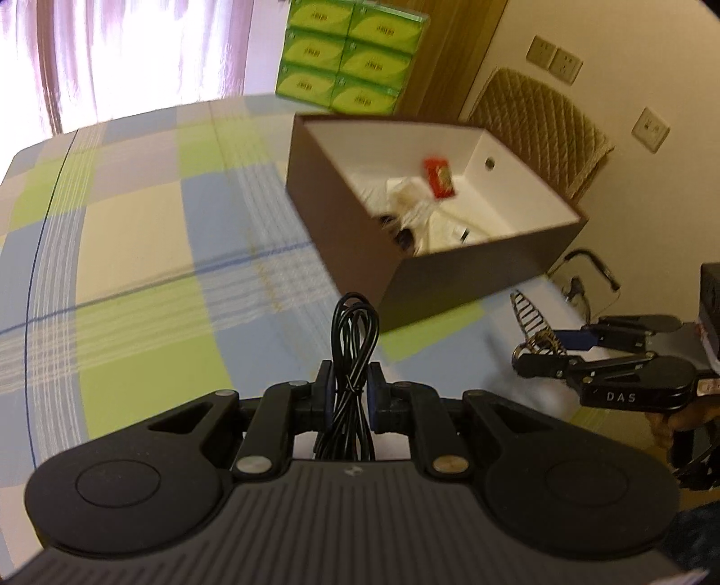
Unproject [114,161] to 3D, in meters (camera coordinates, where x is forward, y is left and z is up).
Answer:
(0.386, 0.364, 0.194)

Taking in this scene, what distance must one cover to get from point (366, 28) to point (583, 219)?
1.578 ft

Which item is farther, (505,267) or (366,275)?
(505,267)

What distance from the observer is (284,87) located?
58.7cm

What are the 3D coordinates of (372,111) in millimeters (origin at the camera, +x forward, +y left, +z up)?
(589, -35, 345)

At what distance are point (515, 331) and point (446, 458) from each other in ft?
1.147

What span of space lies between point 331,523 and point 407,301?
246 millimetres

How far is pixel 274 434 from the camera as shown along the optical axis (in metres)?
0.072

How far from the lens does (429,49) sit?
0.697m

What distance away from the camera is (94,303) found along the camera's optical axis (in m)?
0.262

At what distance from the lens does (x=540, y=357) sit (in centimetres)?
23.0

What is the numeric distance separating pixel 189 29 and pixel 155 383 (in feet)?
4.351

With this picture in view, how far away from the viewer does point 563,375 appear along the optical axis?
0.209 m

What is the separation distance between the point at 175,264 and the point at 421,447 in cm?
32.5

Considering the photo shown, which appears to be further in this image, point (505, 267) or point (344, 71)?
point (344, 71)

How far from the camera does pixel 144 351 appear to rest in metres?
0.252

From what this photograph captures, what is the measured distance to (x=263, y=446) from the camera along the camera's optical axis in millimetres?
67

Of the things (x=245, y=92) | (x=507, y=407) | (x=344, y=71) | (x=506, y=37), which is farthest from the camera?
(x=245, y=92)

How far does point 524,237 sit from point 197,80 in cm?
139.9

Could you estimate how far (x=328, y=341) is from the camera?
0.307 metres

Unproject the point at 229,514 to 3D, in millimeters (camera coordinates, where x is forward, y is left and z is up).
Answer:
(45, 21, -38)

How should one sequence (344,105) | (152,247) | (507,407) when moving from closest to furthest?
1. (507,407)
2. (152,247)
3. (344,105)

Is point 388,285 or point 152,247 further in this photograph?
point 152,247
